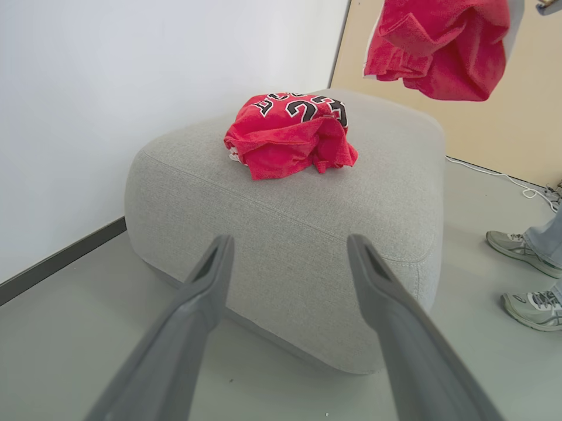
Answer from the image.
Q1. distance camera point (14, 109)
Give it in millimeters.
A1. 457

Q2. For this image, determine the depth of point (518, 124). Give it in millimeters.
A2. 1439

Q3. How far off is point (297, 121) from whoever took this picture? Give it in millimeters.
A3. 387

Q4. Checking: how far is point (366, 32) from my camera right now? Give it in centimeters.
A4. 148.8

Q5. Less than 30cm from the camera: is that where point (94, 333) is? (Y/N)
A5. N.

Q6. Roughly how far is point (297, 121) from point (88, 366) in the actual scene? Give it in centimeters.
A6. 53.7

